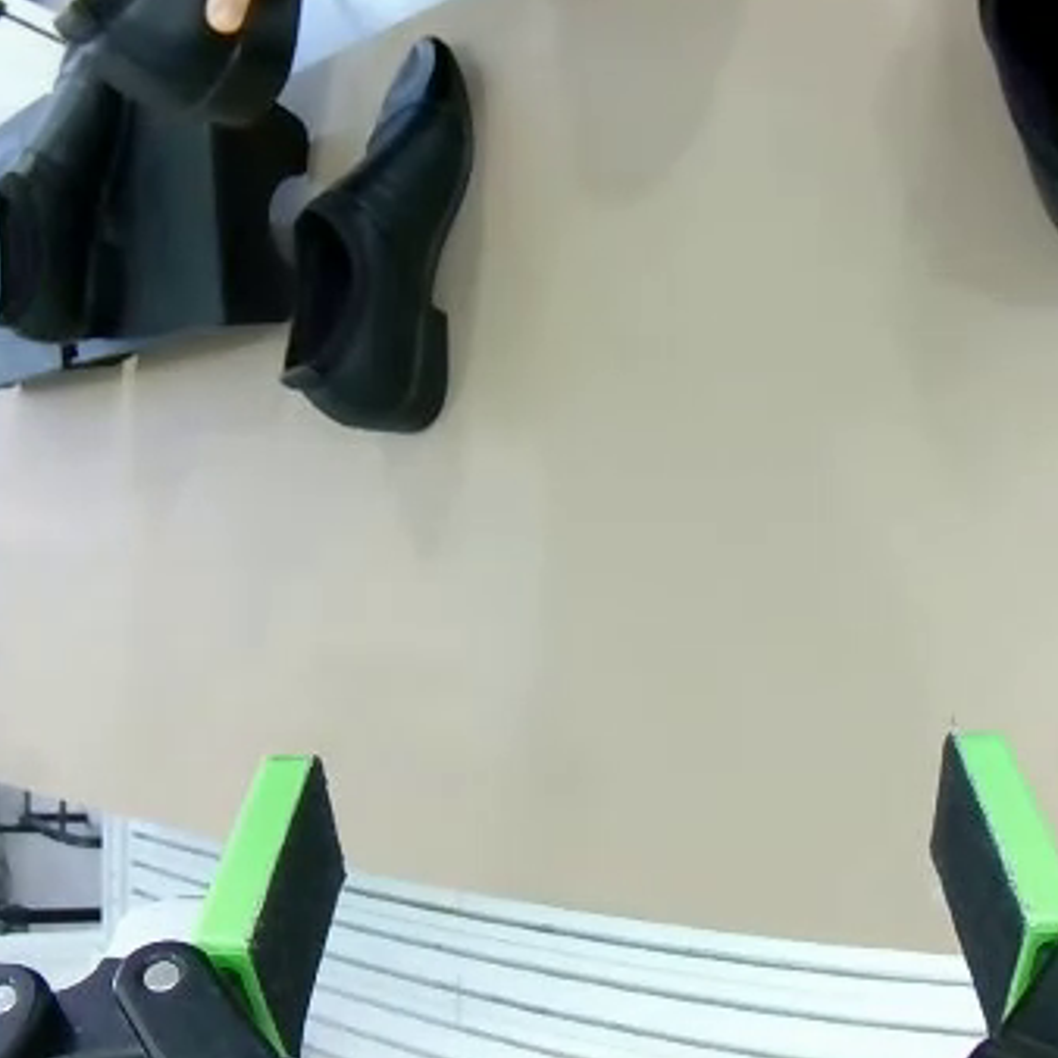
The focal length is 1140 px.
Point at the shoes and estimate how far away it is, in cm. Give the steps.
Pixel: (383, 236)
Edges: (295, 222), (445, 239)
Apparent size = √((445 - 295)² + (239 - 222)²) = 151 px
Real size ≈ 9.2 cm
Distance from the camera = focal length · real size / apparent size = 1140 · 9.2 / 151 = 69.5 cm
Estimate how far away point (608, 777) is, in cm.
57.6
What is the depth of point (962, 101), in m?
0.527
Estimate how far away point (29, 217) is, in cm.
74.7
